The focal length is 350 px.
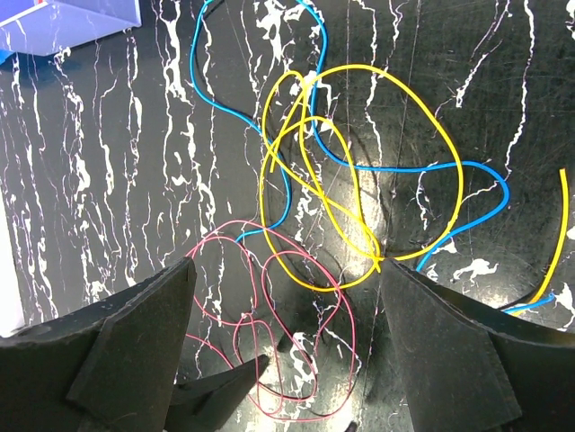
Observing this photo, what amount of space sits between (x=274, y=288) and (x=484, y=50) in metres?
0.207

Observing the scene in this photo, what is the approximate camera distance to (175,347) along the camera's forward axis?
0.123 meters

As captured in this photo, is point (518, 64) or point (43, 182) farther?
point (43, 182)

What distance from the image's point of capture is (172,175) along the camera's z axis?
0.317 metres

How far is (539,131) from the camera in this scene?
17.0 cm

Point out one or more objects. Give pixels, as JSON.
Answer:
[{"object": "pink cable", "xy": [235, 221]}, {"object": "yellow cable", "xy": [460, 180]}, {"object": "blue cable", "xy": [325, 40]}]

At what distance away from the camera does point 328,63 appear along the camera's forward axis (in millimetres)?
219

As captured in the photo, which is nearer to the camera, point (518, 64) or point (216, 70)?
point (518, 64)

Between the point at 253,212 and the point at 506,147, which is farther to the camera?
the point at 253,212

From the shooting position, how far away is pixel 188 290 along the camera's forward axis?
0.137 m

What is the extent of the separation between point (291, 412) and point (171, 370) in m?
0.219

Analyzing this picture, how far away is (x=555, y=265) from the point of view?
178mm

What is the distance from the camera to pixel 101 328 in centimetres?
7.7

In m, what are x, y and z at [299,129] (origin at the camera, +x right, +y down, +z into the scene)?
(0.006, -0.060, 0.234)

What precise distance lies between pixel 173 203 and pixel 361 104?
0.195 meters

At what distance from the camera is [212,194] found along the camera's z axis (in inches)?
11.65

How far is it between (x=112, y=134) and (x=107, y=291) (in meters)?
0.192

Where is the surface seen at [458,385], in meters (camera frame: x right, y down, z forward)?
(0.039, 0.039, 0.081)
